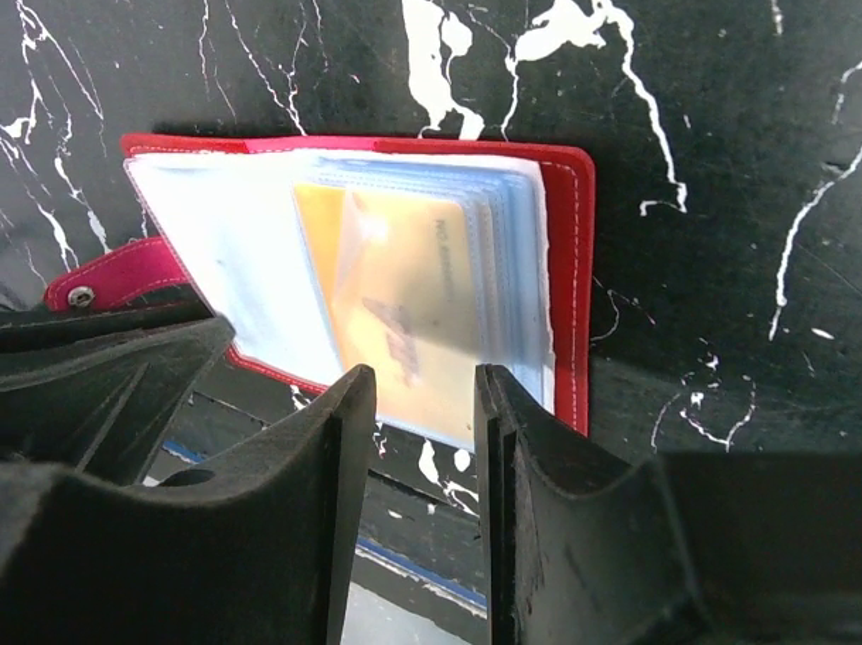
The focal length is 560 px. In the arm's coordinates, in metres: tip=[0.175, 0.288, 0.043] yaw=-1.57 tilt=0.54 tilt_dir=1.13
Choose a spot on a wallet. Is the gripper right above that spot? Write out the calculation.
Wallet: pixel (419, 259)
Going straight down, the gripper lands at: (447, 343)
Gap right in the picture: about -0.008 m
Gap up in the picture: about 0.026 m
Picture right, in the arm's axes = (cos(yaw), sin(yaw)) = (cos(-1.57), sin(-1.57)) = (0.001, -1.000)
Picture up, in the arm's axes = (-sin(yaw), cos(yaw)) = (1.000, 0.001)
Move = gap right * picture right + gap up * picture up = -0.008 * (0.001, -1.000) + 0.026 * (1.000, 0.001) = (0.026, 0.008) m
New position = tip + move = (0.175, 0.288) + (0.026, 0.008) = (0.201, 0.296) m
Length of the move = sqrt(0.026^2 + 0.008^2) = 0.027 m
Lined up (within 0.02 m)? 0.027 >= 0.02, so no
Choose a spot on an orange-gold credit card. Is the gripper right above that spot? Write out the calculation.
Orange-gold credit card: pixel (388, 252)
Going straight down, the gripper lands at: (447, 343)
Gap right in the picture: about -0.017 m
Gap up in the picture: about 0.026 m
Picture right, in the arm's axes = (cos(yaw), sin(yaw)) = (cos(-1.57), sin(-1.57)) = (0.001, -1.000)
Picture up, in the arm's axes = (-sin(yaw), cos(yaw)) = (1.000, 0.001)
Move = gap right * picture right + gap up * picture up = -0.017 * (0.001, -1.000) + 0.026 * (1.000, 0.001) = (0.026, 0.017) m
New position = tip + move = (0.175, 0.288) + (0.026, 0.017) = (0.201, 0.305) m
Length of the move = sqrt(0.026^2 + 0.017^2) = 0.031 m
Lined up (within 0.02 m)? 0.031 >= 0.02, so no
